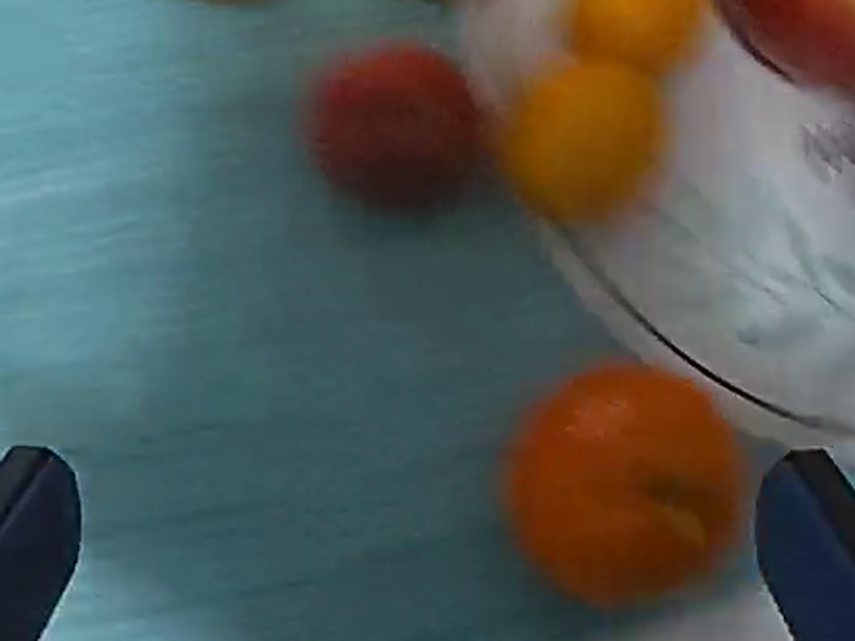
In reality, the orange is 4.3 centimeters wide.
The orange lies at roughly 15.6 centimeters from the camera.
